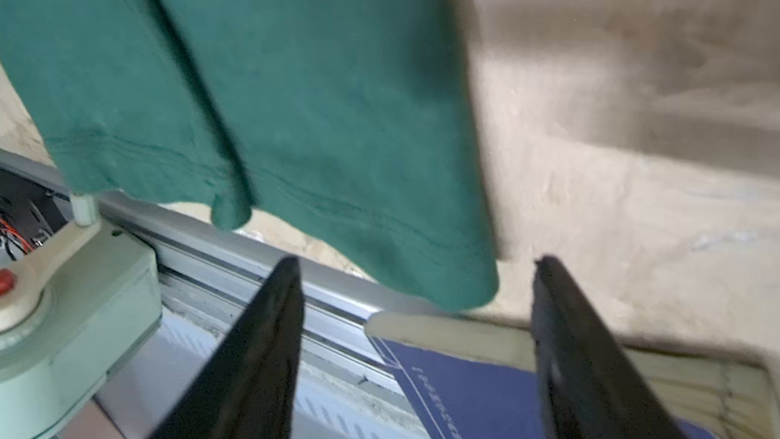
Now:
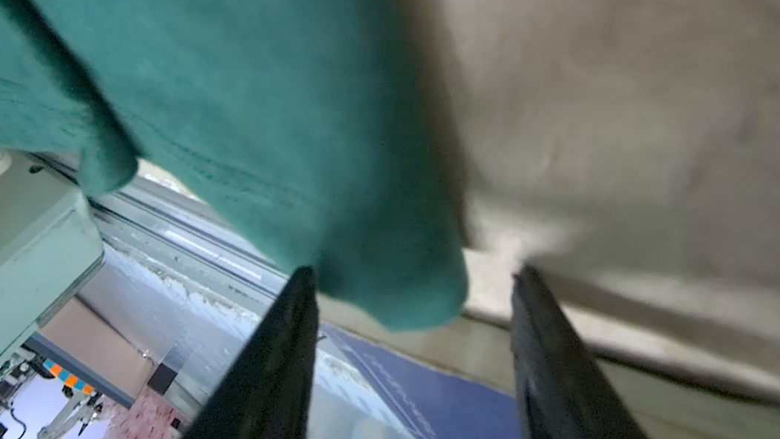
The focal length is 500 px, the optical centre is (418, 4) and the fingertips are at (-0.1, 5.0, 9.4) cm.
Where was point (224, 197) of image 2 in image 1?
[333, 224]
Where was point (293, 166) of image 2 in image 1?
[388, 197]
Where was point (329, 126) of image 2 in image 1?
[423, 163]
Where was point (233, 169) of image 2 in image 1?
[341, 202]
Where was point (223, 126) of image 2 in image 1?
[337, 174]
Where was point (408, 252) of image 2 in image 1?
[463, 247]
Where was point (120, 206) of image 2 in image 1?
[189, 265]
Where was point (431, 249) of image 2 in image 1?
[478, 246]
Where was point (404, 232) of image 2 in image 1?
[462, 234]
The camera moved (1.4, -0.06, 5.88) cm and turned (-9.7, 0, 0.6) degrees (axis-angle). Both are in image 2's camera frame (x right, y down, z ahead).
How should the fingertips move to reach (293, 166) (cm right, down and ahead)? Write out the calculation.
Match in image 1: (388, 197)
Lens distortion: small
With the camera's turn undone = (388, 197) rotated by (9.7, 0, -0.6) degrees = (391, 105)
Disparity in x = 391 - 293 = 98 px
Pixels from centre = 391 - 418 = -27 px
Depth = (focal length · move right - pixels from centre · move ahead) / disparity = (500 · 1.4 - (-27) · 5.88) / 98 = (700 - (-158.76)) / 98 = 858.76 / 98 = 8.8 cm
Right of the camera = (x - centre x) · depth / focal length = (293 - 418) · 8.8 / 500 = -2.2 cm
Down from the camera = (y - centre y) · depth / focal length = (166 - 4) · 8.8 / 500 = 2.9 cm
From the fingertips = (right, down, depth) - fingertips = (-2.2, 2.9, 8.8) - (-0.1, 5.0, 9.4) = (-2.1, -2.1, -0.6) cm
Is that point where the fingertips would close? no
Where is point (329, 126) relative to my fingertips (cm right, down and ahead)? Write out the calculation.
Match in image 1: (423, 163)
Lens distortion: small
With the camera's turn undone = (423, 163) rotated by (9.7, 0, -0.6) degrees = (424, 74)
Disparity in x = 424 - 329 = 95 px
Pixels from centre = 424 - 418 = 6 px
Depth = (focal length · move right - pixels from centre · move ahead) / disparity = (500 · 1.4 - 6 · 5.88) / 95 = (700 - 35.28) / 95 = 664.72 / 95 = 7.0 cm
Right of the camera = (x - centre x) · depth / focal length = (329 - 418) · 7.0 / 500 = -1.2 cm
Down from the camera = (y - centre y) · depth / focal length = (126 - 4) · 7.0 / 500 = 1.7 cm
From the fingertips = (right, down, depth) - fingertips = (-1.2, 1.7, 7.0) - (-0.1, 5.0, 9.4) = (-1.1, -3.3, -2.4) cm
Is that point where the fingertips would close? no
